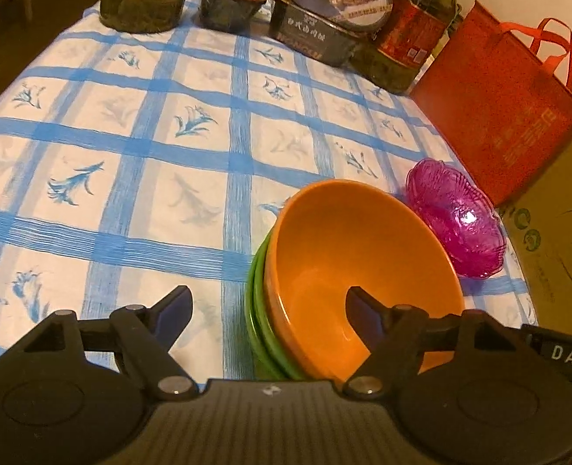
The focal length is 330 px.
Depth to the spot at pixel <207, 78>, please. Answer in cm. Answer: 40.9 centimetres
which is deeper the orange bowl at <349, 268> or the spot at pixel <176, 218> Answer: The spot at pixel <176, 218>
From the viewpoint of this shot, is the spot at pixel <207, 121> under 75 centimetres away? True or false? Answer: True
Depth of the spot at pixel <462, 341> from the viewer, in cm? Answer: 7.6 centimetres
